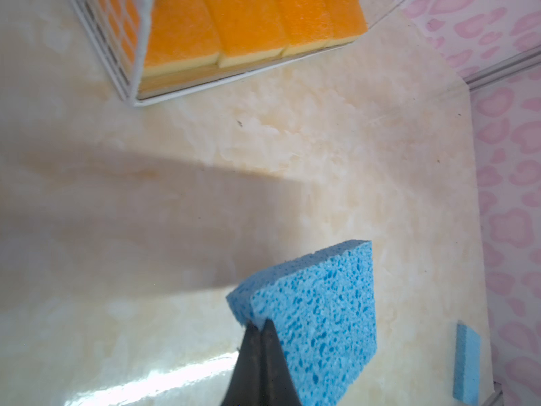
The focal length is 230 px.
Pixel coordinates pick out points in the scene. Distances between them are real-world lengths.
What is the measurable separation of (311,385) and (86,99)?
0.670 ft

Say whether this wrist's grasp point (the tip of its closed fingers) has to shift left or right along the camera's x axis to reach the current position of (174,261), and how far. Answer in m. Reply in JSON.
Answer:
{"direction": "left", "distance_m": 0.066}

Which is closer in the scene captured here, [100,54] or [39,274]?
[39,274]

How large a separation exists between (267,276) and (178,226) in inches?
3.74

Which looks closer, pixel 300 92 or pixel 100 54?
pixel 100 54

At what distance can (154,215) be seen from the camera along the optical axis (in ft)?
0.523

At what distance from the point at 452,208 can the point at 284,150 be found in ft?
1.471

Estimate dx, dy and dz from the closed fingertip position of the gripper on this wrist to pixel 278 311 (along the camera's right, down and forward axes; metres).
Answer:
(0.008, -0.008, 0.003)

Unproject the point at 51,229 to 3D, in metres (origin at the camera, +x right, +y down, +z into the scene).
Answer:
(-0.128, 0.014, 0.126)

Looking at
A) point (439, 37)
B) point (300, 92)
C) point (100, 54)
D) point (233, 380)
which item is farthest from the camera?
point (439, 37)

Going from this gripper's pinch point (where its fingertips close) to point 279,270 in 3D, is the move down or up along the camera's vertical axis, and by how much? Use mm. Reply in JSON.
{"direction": "up", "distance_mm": 20}

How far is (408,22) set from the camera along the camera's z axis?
45.3 cm

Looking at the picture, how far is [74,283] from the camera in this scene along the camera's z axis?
0.131 m

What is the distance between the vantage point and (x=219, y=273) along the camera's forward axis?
7.26 inches

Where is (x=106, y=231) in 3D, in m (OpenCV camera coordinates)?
(-0.106, 0.018, 0.142)

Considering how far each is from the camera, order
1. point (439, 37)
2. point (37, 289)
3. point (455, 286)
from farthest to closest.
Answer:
point (439, 37) > point (455, 286) > point (37, 289)

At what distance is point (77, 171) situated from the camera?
0.136 metres

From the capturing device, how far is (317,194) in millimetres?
260

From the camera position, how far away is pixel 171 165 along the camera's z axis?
16.9 centimetres

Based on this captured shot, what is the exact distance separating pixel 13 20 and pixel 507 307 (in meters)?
0.925

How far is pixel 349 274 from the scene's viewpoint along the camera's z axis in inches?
5.58

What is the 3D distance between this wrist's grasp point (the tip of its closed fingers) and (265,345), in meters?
0.018

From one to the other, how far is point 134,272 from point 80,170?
0.070m

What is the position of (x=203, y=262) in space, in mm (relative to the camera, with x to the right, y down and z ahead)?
(-53, 44, 177)

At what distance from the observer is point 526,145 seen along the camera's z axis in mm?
586

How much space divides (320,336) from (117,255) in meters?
0.133
